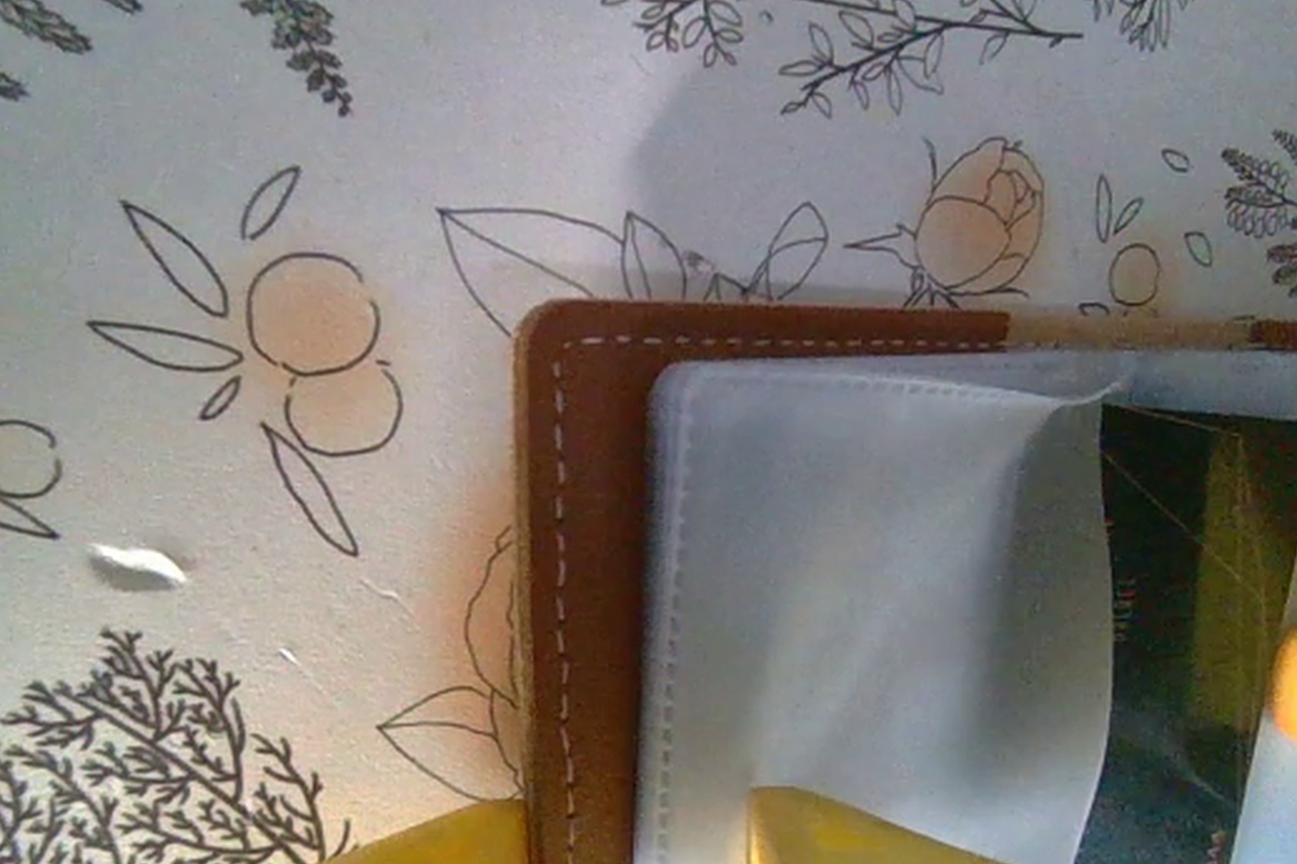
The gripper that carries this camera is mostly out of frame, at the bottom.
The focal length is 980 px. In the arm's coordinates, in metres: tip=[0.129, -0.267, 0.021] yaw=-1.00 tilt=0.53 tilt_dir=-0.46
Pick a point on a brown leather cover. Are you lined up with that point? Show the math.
Brown leather cover: pixel (594, 356)
Where the gripper would land: (636, 837)
Gap right in the image ~ -0.003 m
Gap up in the image ~ 0.046 m
Image right, in the arm's axes = (cos(yaw), sin(yaw)) = (cos(-1.00), sin(-1.00)) = (0.540, -0.841)
Image up, in the arm's axes = (-sin(yaw), cos(yaw)) = (0.841, 0.540)
Move = gap right * image right + gap up * image up = -0.003 * (0.540, -0.841) + 0.046 * (0.841, 0.540) = (0.037, 0.027) m
Goal = tip + move = (0.129, -0.267) + (0.037, 0.027) = (0.166, -0.240) m
Length of the move = sqrt(0.037**2 + 0.027**2) = 0.046 m
Lined up (within 0.02 m)? 0.046 >= 0.02, so no
